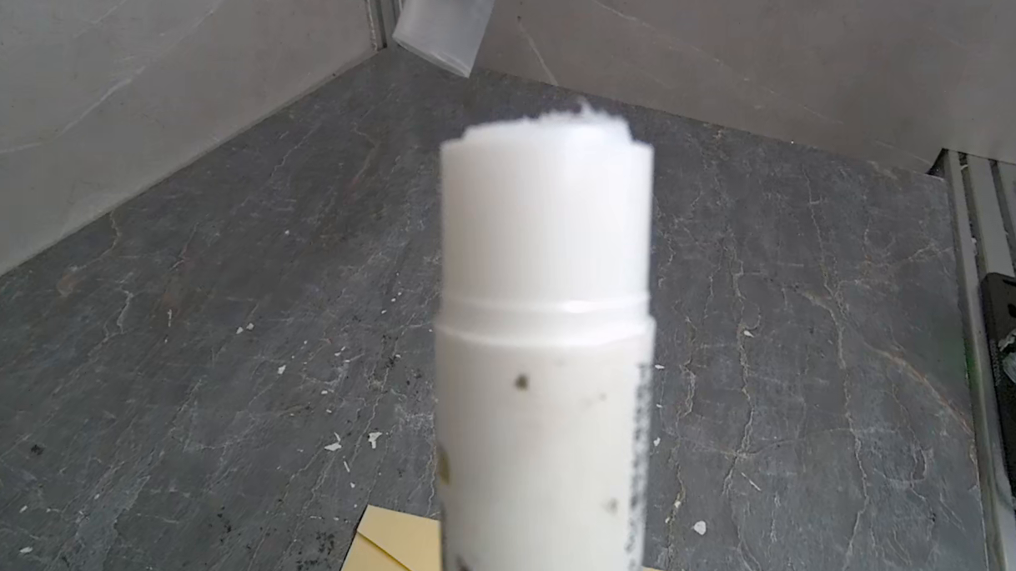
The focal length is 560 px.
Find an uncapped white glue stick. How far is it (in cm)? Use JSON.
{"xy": [544, 438], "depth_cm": 5.6}
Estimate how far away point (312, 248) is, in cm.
47.8
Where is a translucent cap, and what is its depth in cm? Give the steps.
Position in the image: (444, 26)
Edges: (402, 5), (484, 33)
Size in pixels = sqrt((484 - 402)^2 + (33 - 5)^2) = 87 px
Physical size: about 2.5 cm
Depth = focal length * physical size / size in pixels = 560 * 2.5 / 87 = 16.1 cm
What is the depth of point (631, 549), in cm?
6.3
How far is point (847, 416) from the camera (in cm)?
37.5
